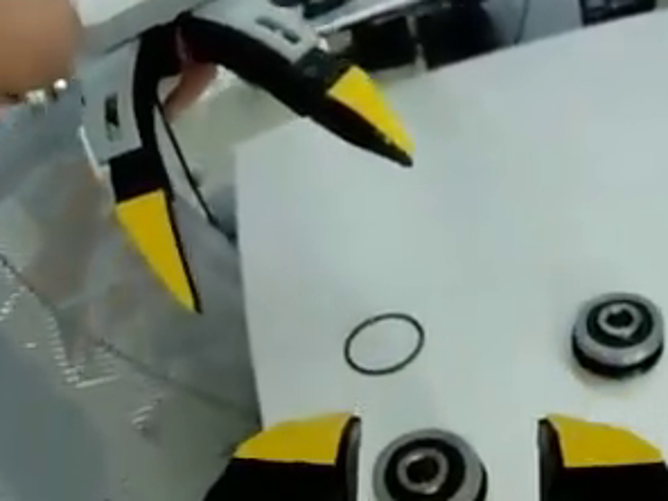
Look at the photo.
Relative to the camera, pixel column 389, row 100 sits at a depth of 59.9 cm.
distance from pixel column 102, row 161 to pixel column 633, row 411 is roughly 24.1 cm
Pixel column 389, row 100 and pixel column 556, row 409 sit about 49.6 cm from each other.
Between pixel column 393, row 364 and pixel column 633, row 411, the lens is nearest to pixel column 633, row 411.
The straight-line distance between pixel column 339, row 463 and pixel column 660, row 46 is 69.5 cm.
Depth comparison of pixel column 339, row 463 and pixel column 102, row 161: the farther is pixel column 102, row 161.
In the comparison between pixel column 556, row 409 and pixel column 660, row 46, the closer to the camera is pixel column 556, row 409.
